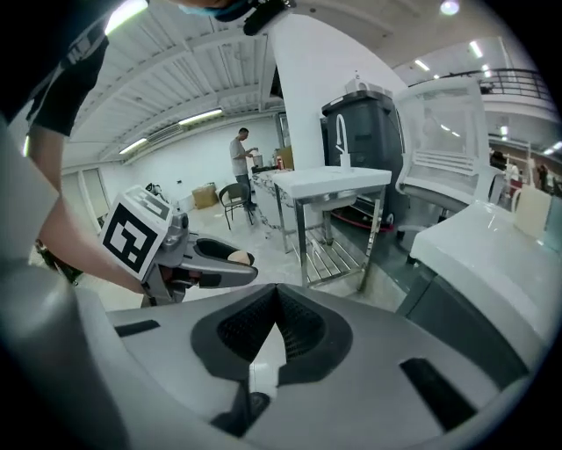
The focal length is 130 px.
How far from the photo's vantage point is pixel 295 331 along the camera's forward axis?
0.250 ft

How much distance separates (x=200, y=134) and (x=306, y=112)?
16.232 ft

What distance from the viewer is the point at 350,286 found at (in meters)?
0.906

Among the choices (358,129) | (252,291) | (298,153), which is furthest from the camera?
(298,153)

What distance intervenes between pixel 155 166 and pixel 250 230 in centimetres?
548.0

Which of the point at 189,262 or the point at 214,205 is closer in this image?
the point at 189,262

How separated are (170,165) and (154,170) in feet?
2.597

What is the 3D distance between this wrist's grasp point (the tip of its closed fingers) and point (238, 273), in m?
0.079

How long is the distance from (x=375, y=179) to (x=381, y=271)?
531 millimetres

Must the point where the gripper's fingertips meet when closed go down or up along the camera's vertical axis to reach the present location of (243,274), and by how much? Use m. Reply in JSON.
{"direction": "down", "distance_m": 0.025}

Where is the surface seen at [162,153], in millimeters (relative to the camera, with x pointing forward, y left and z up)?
(4122, 4592, 2626)

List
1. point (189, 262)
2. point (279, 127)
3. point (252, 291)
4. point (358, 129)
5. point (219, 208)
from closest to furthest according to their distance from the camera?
point (252, 291)
point (189, 262)
point (358, 129)
point (279, 127)
point (219, 208)

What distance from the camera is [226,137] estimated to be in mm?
4376

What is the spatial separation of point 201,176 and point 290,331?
18.785 feet

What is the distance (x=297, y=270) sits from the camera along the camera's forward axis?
1200 millimetres

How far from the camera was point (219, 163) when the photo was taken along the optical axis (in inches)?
183.04

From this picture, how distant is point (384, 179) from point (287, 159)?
1693mm

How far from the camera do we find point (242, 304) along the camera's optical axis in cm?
7.1

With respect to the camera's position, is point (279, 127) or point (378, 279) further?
point (279, 127)

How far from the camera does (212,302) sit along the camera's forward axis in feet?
0.226

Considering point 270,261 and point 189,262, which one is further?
point 270,261

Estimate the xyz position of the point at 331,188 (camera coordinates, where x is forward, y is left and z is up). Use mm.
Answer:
(489, -213, 115)

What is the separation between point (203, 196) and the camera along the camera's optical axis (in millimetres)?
4289

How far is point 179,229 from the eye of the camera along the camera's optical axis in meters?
0.158

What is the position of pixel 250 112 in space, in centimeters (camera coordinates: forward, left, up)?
(406.7, 92.5, 381.4)

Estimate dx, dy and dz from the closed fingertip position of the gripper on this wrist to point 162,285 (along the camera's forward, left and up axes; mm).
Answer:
(14, 128, -27)

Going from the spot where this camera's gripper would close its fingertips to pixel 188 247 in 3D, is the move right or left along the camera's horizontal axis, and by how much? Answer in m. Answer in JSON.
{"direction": "left", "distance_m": 0.109}
